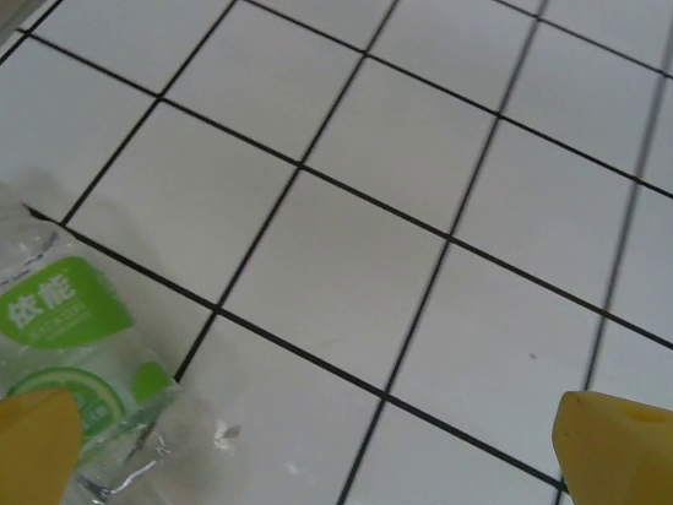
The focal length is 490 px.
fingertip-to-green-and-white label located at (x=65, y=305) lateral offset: 4.0 inches to the left
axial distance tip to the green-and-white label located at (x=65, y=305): 3.8 inches
